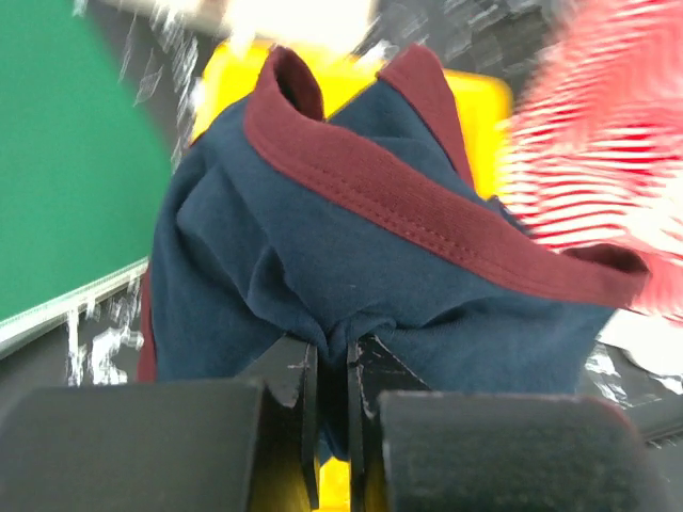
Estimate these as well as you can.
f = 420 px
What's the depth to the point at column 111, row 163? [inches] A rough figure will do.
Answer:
Roughly 13 in.
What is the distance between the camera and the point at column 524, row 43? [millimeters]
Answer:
Maybe 447 mm.
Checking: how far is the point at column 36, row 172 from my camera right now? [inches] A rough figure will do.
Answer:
Roughly 13 in from the viewpoint.
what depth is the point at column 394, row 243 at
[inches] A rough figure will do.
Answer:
Around 4 in.
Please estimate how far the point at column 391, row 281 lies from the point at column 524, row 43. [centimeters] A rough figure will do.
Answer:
It comes to 46 cm.
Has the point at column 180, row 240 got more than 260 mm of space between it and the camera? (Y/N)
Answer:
N
